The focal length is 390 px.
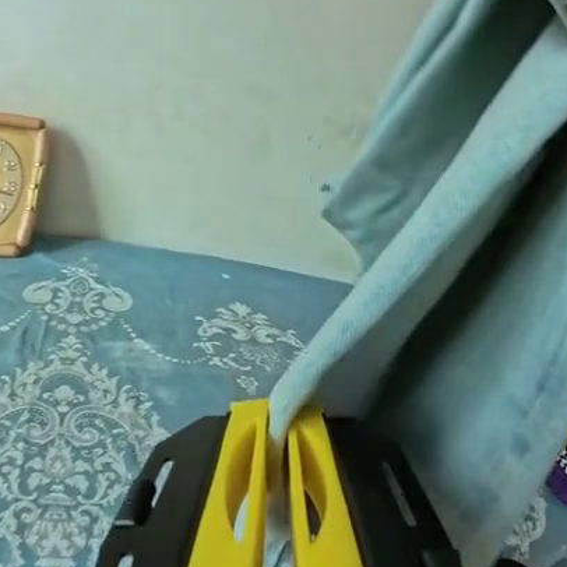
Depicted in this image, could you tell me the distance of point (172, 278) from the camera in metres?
1.193

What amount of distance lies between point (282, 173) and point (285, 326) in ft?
1.898

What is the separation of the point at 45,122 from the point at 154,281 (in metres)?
0.614

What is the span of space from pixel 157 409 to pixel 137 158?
891mm

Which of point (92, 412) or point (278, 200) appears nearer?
point (92, 412)

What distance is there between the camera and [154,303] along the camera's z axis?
3.379ft

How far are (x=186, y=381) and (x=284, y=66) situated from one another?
3.469ft

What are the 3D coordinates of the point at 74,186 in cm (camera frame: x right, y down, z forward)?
(-67.0, -35.9, 121.8)

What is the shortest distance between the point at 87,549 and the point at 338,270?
1415 mm

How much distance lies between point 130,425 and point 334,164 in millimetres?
1156

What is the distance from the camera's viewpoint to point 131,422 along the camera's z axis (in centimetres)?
64.0

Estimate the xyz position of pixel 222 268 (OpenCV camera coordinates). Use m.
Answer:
(-0.206, -0.054, 1.365)

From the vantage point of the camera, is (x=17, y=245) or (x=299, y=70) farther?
(x=299, y=70)

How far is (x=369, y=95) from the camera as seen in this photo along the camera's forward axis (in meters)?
1.368

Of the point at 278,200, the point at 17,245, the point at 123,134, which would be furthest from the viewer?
the point at 278,200

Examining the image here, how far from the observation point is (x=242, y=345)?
980mm

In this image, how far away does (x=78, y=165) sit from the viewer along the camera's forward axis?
1196 millimetres

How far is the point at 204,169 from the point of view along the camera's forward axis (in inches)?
52.44

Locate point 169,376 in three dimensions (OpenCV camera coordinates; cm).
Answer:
(-24.0, 18.6, 78.9)

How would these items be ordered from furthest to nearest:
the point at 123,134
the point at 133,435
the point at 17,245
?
the point at 123,134, the point at 17,245, the point at 133,435

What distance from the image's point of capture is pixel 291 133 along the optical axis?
1.359 metres

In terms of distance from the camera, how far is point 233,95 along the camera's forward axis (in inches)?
49.43

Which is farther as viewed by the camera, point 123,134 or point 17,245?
point 123,134
